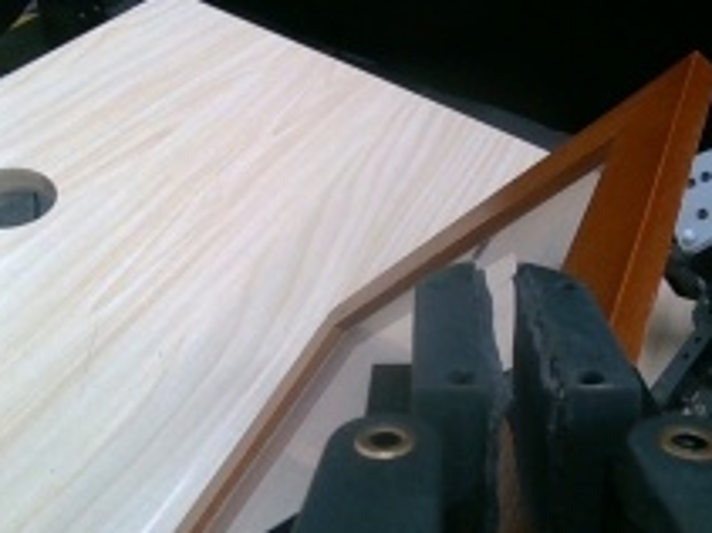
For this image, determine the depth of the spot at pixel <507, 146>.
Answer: 53.2cm
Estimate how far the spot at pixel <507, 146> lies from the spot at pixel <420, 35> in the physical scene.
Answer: 53.6cm
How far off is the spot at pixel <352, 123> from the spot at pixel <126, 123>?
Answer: 15.0cm
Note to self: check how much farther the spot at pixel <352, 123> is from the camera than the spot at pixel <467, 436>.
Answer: 44.6cm
